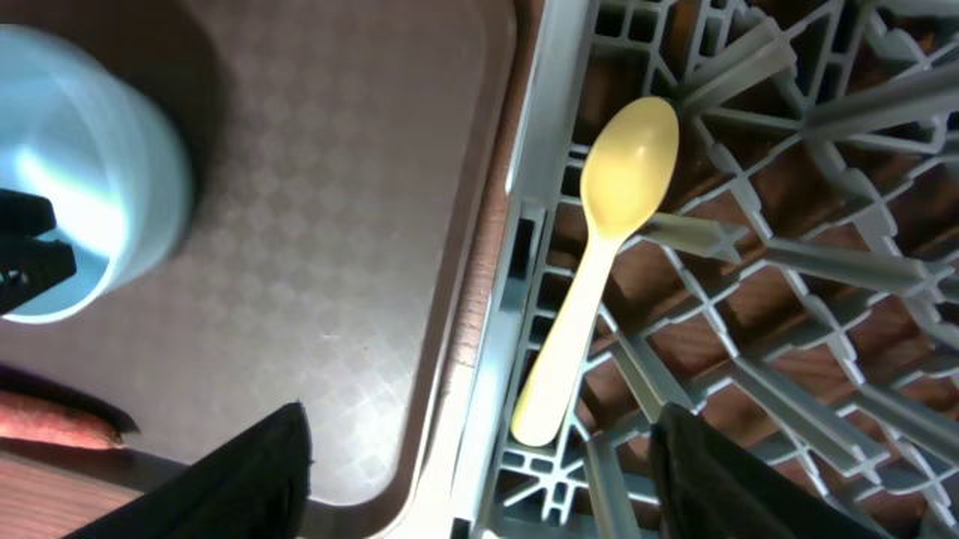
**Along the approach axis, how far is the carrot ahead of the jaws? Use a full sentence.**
The axial distance from the jaws to the carrot is 12.4 cm.

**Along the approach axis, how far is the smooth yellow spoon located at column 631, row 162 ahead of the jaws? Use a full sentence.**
The axial distance from the jaws to the smooth yellow spoon is 10.6 cm.

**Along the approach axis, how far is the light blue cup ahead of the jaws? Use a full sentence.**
The axial distance from the jaws to the light blue cup is 12.8 cm.

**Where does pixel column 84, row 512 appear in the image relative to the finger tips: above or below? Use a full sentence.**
In the image, pixel column 84, row 512 is below the finger tips.

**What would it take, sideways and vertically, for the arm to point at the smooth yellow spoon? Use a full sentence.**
Before approaching the smooth yellow spoon, the arm must first move 5.7 cm to the right and 3.2 cm up.

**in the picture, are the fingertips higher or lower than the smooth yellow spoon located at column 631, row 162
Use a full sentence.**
In the picture, the fingertips appear lower than the smooth yellow spoon located at column 631, row 162.

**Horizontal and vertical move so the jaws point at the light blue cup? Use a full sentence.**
The planar move that aligns the end effector with the light blue cup is 14.4 cm to the left and 2.1 cm up.

